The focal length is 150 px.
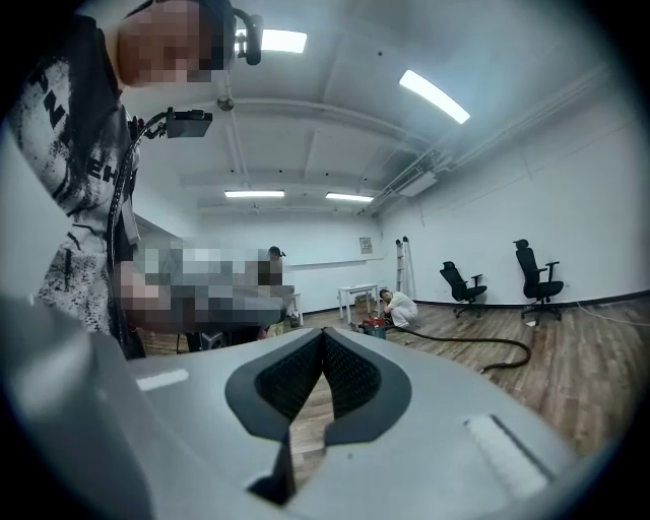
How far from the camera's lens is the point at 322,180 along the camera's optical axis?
347.6 cm

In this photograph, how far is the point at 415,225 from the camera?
3670 mm

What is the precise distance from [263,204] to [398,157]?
11.468 feet

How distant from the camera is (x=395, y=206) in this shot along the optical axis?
14.133 ft

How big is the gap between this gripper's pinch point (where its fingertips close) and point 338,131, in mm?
2892

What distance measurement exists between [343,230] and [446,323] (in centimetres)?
356.3

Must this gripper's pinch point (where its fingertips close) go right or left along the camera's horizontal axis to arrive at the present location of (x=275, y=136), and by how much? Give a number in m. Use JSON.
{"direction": "left", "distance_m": 0.803}

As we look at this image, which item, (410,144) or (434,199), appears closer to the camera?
(410,144)

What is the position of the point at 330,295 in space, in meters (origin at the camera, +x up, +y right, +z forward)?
(-1.197, 0.231, 4.404)

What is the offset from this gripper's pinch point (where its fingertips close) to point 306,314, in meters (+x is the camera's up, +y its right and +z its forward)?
(-1.639, -0.453, 4.037)

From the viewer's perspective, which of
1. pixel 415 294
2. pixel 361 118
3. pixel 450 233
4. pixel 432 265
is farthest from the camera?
pixel 415 294

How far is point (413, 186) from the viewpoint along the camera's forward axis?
120.40 inches

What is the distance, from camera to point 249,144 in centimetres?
227.5

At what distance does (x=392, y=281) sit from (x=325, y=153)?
4.044 metres

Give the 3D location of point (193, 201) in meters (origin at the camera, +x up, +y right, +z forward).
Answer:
(1.349, -3.319, 3.175)

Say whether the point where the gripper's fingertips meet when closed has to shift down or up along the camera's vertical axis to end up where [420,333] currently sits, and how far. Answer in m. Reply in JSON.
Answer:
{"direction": "down", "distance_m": 1.154}

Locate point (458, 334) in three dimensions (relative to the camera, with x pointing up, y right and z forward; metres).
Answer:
(-1.107, 1.863, 1.566)

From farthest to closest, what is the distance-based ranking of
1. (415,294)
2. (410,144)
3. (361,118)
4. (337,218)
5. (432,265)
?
(337,218) → (415,294) → (432,265) → (410,144) → (361,118)

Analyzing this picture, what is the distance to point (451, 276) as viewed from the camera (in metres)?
2.501

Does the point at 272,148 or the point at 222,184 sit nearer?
the point at 272,148

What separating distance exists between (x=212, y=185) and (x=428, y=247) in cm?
523.0

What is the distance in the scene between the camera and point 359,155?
2883 mm

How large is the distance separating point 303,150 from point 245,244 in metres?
2.714

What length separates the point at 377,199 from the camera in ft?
13.656

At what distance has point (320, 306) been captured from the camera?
4285 mm

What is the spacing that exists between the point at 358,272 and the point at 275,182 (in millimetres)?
3418

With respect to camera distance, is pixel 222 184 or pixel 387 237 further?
pixel 387 237
